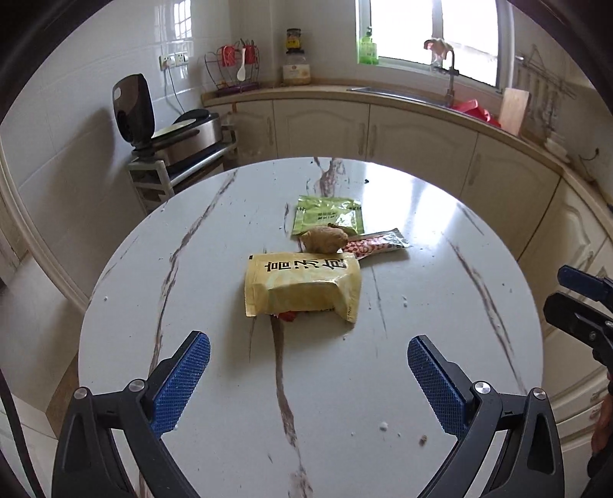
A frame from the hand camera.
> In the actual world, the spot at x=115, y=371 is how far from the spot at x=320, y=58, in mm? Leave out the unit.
1695
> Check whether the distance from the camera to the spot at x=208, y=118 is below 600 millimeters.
no
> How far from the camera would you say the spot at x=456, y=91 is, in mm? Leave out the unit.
934
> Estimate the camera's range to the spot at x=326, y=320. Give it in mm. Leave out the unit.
226
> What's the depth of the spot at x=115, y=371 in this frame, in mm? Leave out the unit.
181
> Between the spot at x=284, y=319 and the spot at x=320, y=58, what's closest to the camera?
spot at x=284, y=319
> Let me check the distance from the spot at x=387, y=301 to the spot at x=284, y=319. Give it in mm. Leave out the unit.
101
